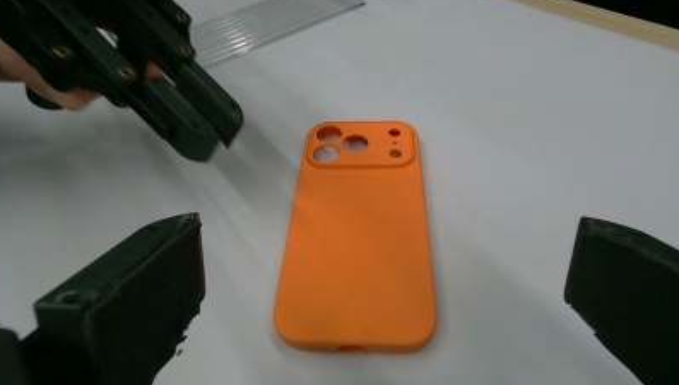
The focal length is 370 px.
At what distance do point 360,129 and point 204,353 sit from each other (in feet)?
0.525

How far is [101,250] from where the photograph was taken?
217 mm

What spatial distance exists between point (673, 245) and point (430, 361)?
5.68 inches

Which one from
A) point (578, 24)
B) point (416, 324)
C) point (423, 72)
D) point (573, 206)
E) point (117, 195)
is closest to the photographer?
point (416, 324)

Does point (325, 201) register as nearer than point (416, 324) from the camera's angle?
No

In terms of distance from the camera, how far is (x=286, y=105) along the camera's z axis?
0.983 feet

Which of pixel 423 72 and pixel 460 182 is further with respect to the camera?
pixel 423 72

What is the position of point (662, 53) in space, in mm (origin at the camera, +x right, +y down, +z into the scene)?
(274, -118, 308)

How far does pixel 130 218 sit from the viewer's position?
232 millimetres

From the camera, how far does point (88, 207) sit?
0.794ft

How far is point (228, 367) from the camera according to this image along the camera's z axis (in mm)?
167

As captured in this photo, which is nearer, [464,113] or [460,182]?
[460,182]

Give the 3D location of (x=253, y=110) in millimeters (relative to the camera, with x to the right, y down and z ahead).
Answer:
(-68, -66, 299)

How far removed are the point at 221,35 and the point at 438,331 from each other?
358mm

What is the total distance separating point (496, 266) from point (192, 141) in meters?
0.164

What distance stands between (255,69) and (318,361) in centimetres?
26.7

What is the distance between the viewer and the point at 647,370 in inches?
2.83

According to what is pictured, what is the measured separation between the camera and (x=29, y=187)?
0.261 metres

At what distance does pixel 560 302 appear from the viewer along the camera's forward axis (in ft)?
0.570

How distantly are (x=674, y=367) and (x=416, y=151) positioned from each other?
6.95 inches

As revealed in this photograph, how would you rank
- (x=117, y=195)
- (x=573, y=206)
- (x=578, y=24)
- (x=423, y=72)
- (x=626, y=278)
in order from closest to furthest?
(x=626, y=278) < (x=573, y=206) < (x=117, y=195) < (x=423, y=72) < (x=578, y=24)

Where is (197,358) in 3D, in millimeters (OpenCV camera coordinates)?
(-65, 76, 171)

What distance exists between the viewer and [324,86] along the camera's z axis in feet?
1.028
